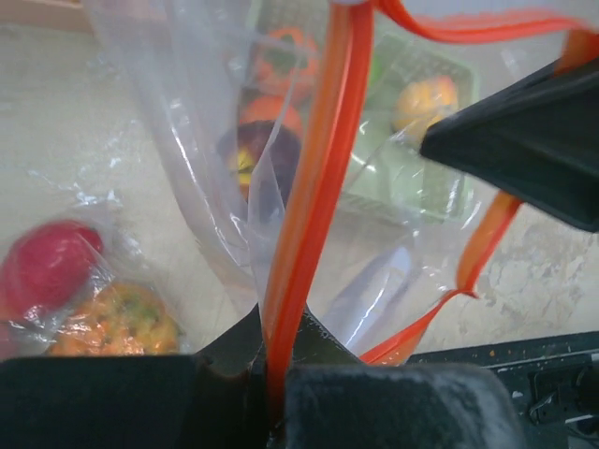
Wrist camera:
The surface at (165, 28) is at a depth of 41.7 cm.
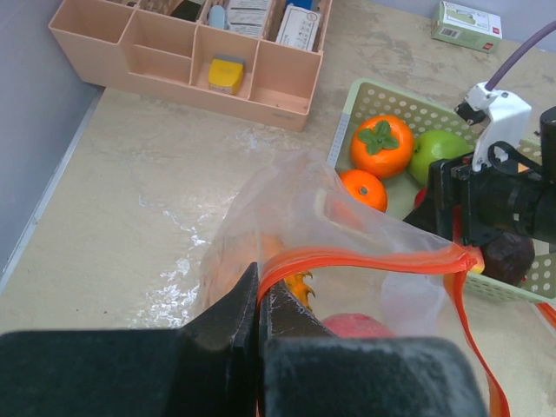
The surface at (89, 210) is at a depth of 41.5 cm.
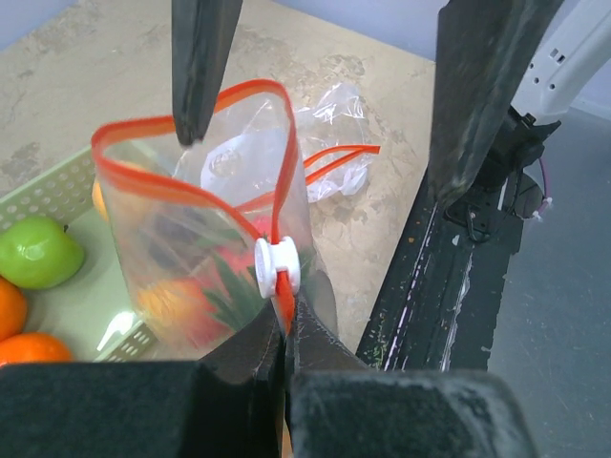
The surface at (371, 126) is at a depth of 60.1 cm.
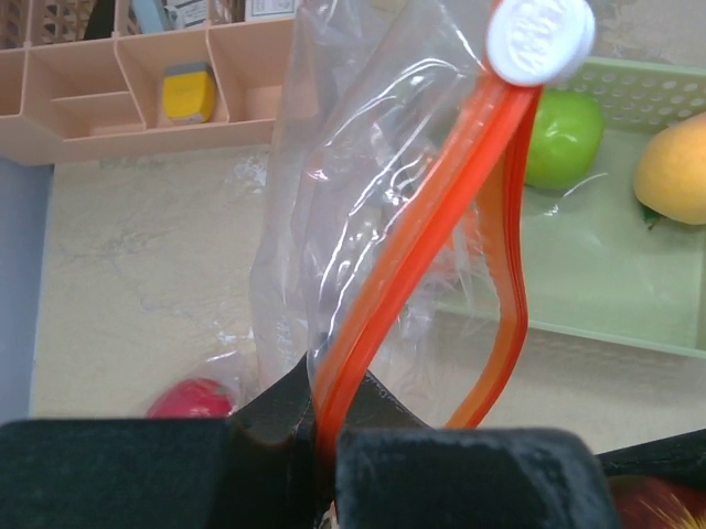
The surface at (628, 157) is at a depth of 38.4 cm.
